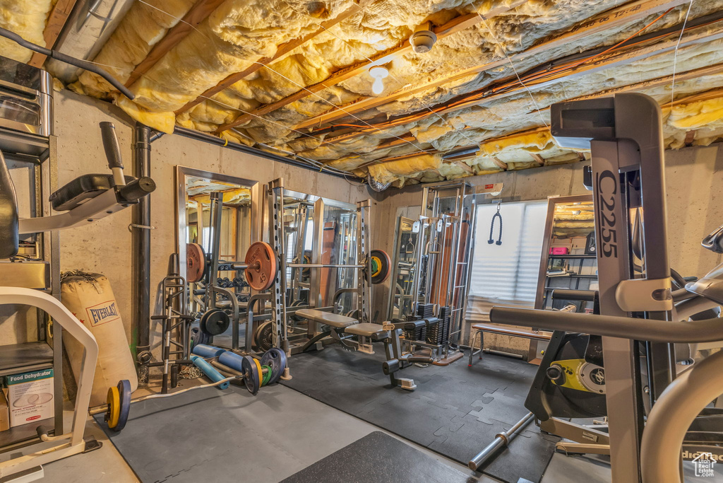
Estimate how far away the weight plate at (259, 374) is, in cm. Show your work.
Endpoints: (254, 357), (261, 386)
Real size ~ 27.7 cm
Size in pixels = sqrt((261 - 254)**2 + (386 - 357)**2) = 30 px
Focal length ~ 320 px
Distance from the camera = focal length * real size / size in pixels = 320 * 27.7 / 30 = 295.5 cm
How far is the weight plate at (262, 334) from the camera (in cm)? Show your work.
Endpoints: (264, 322), (264, 352)
Real size ~ 35.0 cm
Size in pixels = 352 - 322 = 30 px
Distance from the camera = focal length * real size / size in pixels = 320 * 35.0 / 30 = 373.3 cm
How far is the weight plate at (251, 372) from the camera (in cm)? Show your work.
Endpoints: (251, 356), (251, 394)
Real size ~ 34.6 cm
Size in pixels = 394 - 356 = 38 px
Distance from the camera = focal length * real size / size in pixels = 320 * 34.6 / 38 = 291.4 cm
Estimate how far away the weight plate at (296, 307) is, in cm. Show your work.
Endpoints: (297, 299), (297, 322)
Real size ~ 34.0 cm
Size in pixels = 322 - 299 = 23 px
Distance from the camera = focal length * real size / size in pixels = 320 * 34.0 / 23 = 473.0 cm
